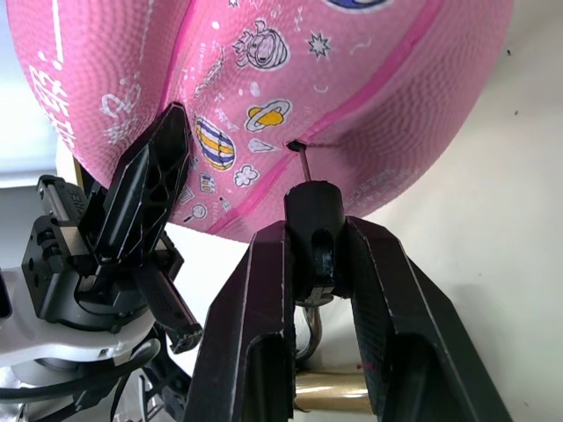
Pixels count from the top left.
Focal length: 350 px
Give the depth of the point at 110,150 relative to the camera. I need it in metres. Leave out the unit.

0.119

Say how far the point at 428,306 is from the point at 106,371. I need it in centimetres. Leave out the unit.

16.7

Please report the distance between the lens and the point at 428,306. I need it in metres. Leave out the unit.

0.064

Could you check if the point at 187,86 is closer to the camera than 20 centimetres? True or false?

True

